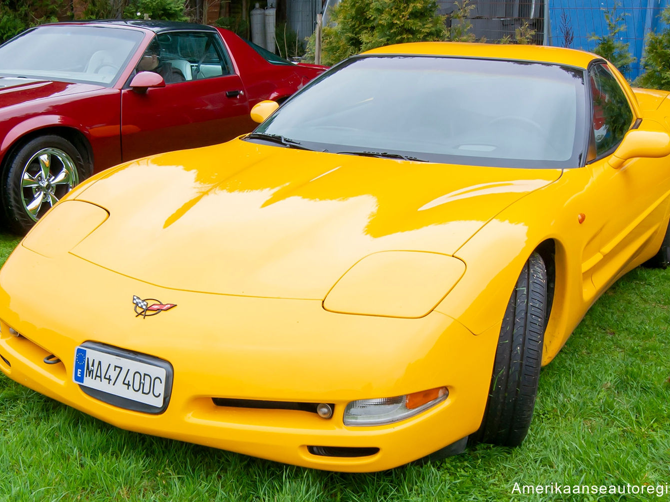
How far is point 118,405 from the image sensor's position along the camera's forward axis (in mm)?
1897

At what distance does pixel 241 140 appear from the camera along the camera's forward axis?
320cm

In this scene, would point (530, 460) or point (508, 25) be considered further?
point (508, 25)

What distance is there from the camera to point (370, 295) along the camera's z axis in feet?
6.16

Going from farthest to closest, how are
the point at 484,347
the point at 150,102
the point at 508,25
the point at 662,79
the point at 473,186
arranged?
the point at 508,25
the point at 662,79
the point at 150,102
the point at 473,186
the point at 484,347

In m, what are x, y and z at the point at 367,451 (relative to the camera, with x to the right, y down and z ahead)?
(0.08, 0.52, 1.82)

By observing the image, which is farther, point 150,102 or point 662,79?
point 662,79

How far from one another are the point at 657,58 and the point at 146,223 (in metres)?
6.80

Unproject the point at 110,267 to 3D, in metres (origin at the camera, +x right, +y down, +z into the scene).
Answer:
(-0.67, 0.05, 2.09)

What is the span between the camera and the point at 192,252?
2093mm

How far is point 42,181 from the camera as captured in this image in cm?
431

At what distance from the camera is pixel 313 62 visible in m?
9.82

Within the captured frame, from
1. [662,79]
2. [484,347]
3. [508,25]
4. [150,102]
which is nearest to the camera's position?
[484,347]

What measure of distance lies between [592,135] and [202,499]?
204cm

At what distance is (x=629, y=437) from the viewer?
228 cm

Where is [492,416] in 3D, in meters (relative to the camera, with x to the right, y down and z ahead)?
(0.47, 0.50, 2.08)

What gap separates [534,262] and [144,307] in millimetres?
1204

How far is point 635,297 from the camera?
12.0 ft

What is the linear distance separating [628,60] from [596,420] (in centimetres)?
612

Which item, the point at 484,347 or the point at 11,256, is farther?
the point at 11,256

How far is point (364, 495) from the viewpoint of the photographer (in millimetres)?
1961

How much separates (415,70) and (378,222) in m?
1.28

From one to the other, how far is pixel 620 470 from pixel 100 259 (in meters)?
1.69
